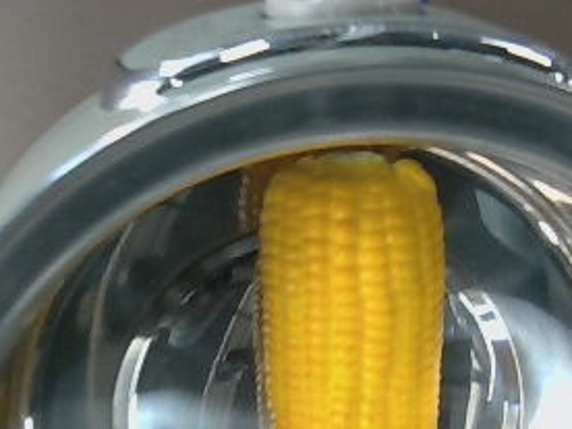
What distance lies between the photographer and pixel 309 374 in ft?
0.807

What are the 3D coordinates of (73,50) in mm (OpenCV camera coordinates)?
(-69, -53, 312)

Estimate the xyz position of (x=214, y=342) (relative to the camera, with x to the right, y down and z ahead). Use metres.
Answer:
(-0.022, 0.039, 0.292)

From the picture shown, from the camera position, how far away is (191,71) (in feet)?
0.649

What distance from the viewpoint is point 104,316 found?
0.896 ft

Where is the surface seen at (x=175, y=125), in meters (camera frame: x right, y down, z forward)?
(-0.022, -0.018, 0.194)

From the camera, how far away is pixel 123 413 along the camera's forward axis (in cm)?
28.7

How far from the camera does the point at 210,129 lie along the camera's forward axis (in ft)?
0.645

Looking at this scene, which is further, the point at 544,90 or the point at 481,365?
the point at 481,365

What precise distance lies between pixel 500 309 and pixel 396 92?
4.77 inches

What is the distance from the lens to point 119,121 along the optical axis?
0.194 m

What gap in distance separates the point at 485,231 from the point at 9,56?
16.0cm

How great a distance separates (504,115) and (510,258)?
93 mm

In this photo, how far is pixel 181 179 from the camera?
0.655 feet

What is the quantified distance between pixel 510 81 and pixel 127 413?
0.509 feet

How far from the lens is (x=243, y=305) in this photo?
29.0 centimetres

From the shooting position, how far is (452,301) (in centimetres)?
30.0

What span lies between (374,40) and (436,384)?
10.6 cm

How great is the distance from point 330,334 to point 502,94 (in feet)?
0.249
